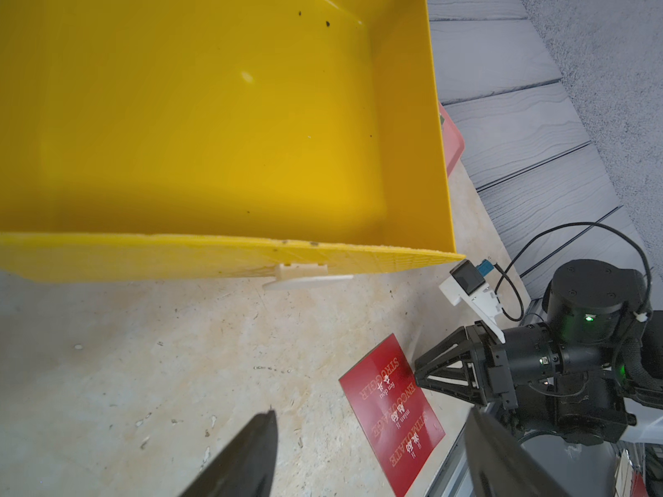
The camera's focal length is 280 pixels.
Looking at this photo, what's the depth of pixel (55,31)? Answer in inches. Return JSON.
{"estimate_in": 5.2}
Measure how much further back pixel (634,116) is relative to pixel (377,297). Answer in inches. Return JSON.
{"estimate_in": 3.1}
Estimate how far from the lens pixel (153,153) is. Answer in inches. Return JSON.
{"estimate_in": 5.6}
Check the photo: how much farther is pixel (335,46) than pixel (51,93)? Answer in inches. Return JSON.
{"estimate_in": 3.3}
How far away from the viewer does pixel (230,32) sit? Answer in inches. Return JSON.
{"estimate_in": 6.8}
